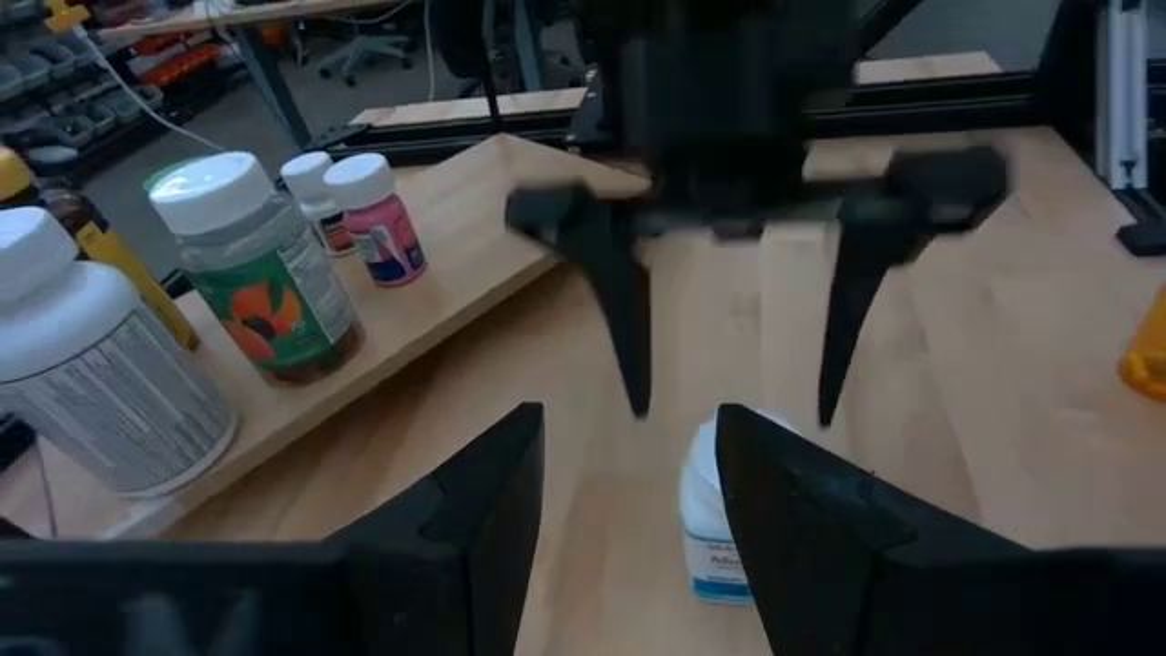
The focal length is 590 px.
**How wide is the white cap at (212,190), for grasping purposes? I need it in inches.**
Around 1.8 in across.

**Please tell me the depth of the white cap at (212,190) as seen from the camera. I need it in inches.**
Roughly 10.0 in from the viewpoint.

